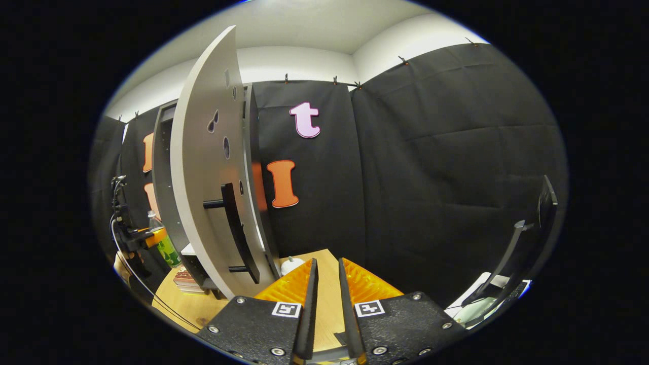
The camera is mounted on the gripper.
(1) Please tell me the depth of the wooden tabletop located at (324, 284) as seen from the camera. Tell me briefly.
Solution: About 22.5 cm from the camera.
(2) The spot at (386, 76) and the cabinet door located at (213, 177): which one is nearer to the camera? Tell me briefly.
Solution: The cabinet door located at (213, 177) sits closer.
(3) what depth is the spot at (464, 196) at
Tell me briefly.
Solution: About 18.9 cm.
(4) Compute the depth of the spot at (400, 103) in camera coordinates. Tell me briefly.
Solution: The depth is 27.0 cm.
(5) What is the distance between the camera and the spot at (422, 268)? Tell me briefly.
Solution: The depth is 25.6 cm.
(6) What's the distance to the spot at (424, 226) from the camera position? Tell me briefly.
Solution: The depth is 26.0 cm.
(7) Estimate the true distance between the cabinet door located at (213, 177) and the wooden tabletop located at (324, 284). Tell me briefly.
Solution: Roughly 25.5 cm.
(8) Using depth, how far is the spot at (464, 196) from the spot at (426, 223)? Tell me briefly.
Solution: It's about 9.7 cm.
